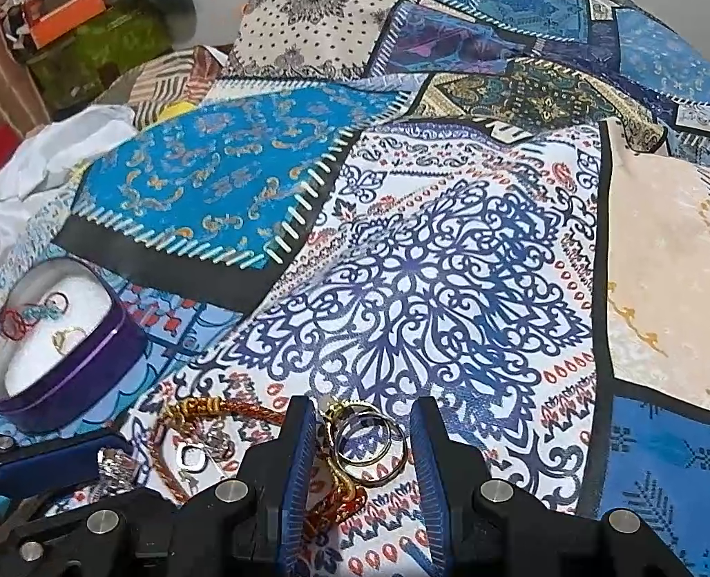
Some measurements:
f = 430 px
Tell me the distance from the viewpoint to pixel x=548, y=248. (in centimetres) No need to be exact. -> 16 centimetres.
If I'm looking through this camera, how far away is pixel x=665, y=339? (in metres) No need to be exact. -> 0.14 metres.
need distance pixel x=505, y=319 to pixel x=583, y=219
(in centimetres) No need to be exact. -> 7 centimetres.
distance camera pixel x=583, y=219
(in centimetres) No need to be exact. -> 18 centimetres.
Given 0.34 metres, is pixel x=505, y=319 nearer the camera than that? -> Yes.
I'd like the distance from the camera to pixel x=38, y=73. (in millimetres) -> 1186 millimetres.
